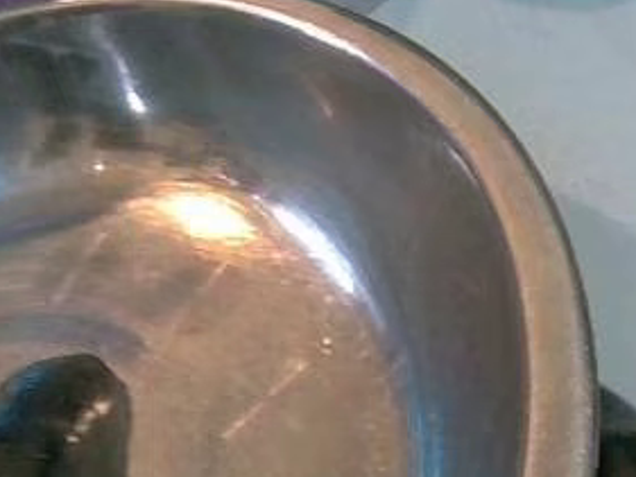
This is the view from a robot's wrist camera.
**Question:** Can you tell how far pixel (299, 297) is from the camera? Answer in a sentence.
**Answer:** The depth of pixel (299, 297) is 5.5 in.

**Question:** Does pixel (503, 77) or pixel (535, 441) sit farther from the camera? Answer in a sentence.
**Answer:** Measured from the camera, the farther of pixel (503, 77) and pixel (535, 441) is pixel (503, 77).

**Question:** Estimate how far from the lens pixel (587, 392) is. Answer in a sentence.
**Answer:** Measured from the camera, pixel (587, 392) is 3.1 in away.

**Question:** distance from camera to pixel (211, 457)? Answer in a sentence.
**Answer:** Seen from the camera, pixel (211, 457) lies at a depth of 4.9 in.

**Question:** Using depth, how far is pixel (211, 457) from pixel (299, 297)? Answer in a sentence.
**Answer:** distance from pixel (211, 457) to pixel (299, 297) is roughly 1.1 in

